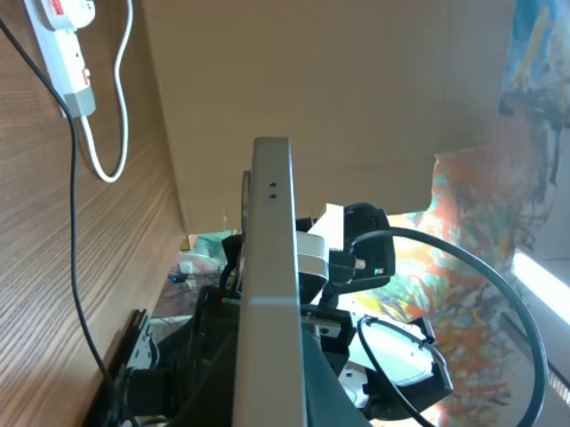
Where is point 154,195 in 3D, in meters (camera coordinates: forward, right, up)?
(0.778, -0.267, 0.038)

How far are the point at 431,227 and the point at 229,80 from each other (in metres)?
2.281

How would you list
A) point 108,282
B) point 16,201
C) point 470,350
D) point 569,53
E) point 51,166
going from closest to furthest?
point 16,201, point 51,166, point 108,282, point 569,53, point 470,350

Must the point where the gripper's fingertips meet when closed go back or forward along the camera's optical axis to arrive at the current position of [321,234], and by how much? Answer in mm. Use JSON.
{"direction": "forward", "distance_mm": 106}

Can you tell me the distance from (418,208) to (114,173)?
75.3cm

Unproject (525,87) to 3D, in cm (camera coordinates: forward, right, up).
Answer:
(242.5, 148.8, 78.4)

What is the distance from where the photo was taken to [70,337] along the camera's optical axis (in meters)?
0.444

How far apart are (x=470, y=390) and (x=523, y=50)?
2788mm

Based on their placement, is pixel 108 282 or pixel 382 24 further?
pixel 382 24

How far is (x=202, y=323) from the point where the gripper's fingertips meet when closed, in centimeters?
13.6

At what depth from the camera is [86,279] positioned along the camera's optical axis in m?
0.487

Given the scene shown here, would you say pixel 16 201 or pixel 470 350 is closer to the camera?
pixel 16 201

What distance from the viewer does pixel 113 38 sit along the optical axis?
2.041 feet

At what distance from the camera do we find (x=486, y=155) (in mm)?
2589

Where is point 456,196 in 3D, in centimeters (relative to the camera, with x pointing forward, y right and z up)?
(267.9, 117.3, 11.8)

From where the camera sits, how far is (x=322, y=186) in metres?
0.967

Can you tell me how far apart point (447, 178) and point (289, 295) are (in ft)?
9.132

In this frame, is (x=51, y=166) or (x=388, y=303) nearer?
(x=51, y=166)

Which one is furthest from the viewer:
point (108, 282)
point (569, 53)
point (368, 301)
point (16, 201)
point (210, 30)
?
point (368, 301)

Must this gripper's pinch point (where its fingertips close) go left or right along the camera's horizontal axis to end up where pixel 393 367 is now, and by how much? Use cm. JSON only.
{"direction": "right", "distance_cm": 12.6}

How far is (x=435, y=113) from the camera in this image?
2.967ft

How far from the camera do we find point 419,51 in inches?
33.18

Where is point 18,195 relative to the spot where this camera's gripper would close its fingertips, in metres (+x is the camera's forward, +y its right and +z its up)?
(0.275, -0.261, 0.052)

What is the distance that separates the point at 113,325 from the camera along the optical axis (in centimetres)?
55.4

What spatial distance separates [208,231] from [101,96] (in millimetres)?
500

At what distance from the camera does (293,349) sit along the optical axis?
7.0 cm

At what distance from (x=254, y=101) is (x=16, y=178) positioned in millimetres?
578
